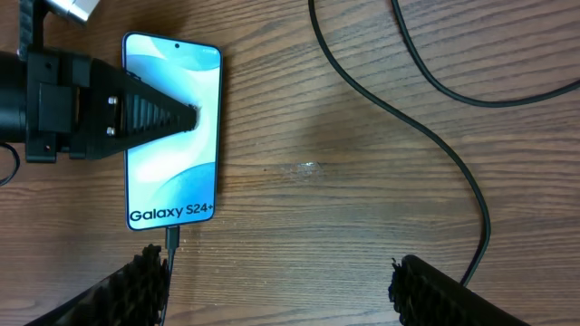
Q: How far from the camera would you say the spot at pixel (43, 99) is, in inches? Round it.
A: 6 inches
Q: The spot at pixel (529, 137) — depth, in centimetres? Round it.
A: 23 centimetres
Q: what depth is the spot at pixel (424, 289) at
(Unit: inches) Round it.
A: 3 inches
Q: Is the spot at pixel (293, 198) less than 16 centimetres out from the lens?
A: No
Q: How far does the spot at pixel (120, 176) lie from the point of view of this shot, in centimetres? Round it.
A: 32 centimetres
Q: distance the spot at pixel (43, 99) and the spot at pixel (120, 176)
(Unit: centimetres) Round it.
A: 18 centimetres
